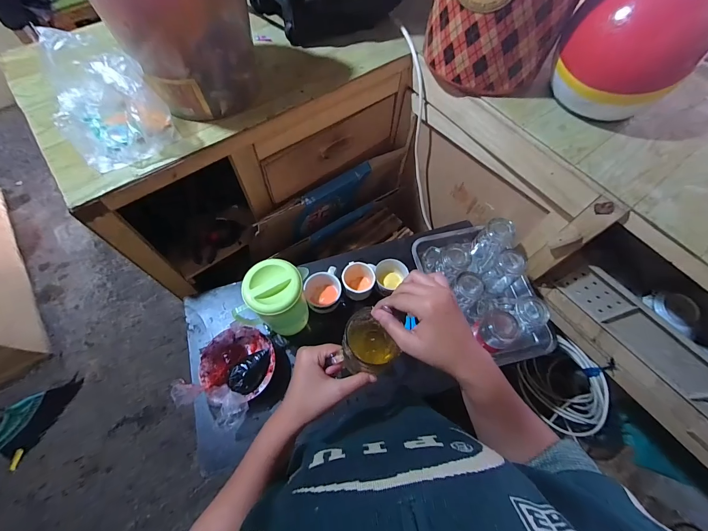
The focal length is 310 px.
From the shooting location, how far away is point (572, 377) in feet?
4.098

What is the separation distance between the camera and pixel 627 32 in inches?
21.30

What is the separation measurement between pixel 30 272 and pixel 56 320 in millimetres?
367

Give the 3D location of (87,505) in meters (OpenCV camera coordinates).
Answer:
(-1.064, 0.961, 1.246)

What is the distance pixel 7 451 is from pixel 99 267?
0.851m

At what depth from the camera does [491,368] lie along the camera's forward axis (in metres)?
0.341

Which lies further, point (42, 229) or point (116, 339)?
point (42, 229)

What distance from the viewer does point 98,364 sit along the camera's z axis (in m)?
1.449

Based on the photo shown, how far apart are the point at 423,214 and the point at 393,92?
15.15 inches

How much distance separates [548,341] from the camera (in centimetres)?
72.8

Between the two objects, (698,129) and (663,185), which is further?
(698,129)

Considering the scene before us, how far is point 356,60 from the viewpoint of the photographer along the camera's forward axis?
28.91 inches

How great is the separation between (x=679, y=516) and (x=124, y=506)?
2.102 meters

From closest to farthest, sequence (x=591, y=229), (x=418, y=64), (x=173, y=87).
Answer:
1. (x=173, y=87)
2. (x=591, y=229)
3. (x=418, y=64)

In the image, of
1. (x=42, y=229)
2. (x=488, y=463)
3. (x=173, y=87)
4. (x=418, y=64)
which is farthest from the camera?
(x=42, y=229)

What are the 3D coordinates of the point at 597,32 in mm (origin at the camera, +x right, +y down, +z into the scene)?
(440, -423, 564)

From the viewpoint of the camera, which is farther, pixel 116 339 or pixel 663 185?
pixel 116 339

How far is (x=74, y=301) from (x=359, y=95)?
1748 millimetres

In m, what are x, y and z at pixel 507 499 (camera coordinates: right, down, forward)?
(0.124, 0.190, 0.253)

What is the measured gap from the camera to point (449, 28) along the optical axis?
61.8cm

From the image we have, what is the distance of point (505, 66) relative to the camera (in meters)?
0.622

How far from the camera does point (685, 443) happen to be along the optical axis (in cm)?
75.8

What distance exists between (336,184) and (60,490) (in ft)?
5.308
